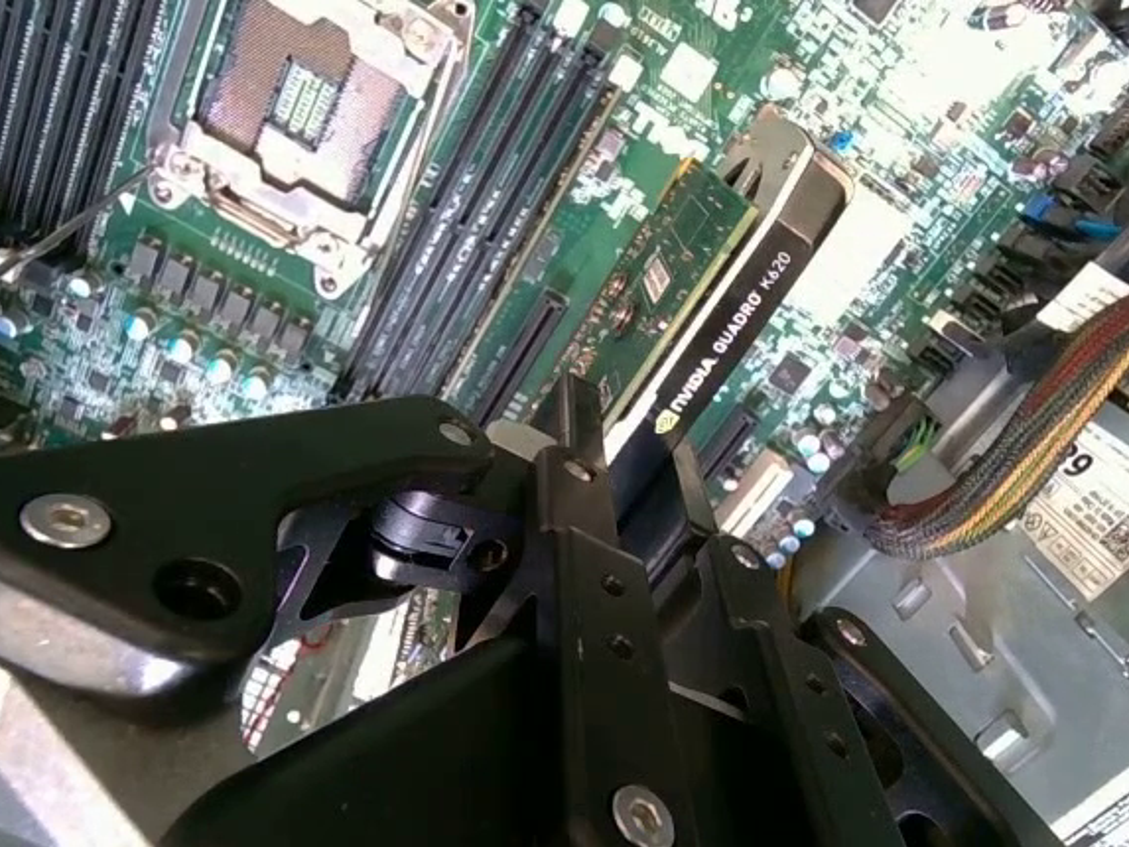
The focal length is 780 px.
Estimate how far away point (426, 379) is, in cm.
27.6
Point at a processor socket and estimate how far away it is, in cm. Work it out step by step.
Location: (316, 107)
Endpoints: (203, 59), (422, 161)
Apparent size = √((422 - 203)² + (161 - 59)²) = 242 px
Actual size ≈ 6.8 cm
Distance from the camera = focal length × actual size / apparent size = 780 × 6.8 / 242 = 21.9 cm
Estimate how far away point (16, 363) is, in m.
0.271
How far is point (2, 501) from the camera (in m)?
0.062
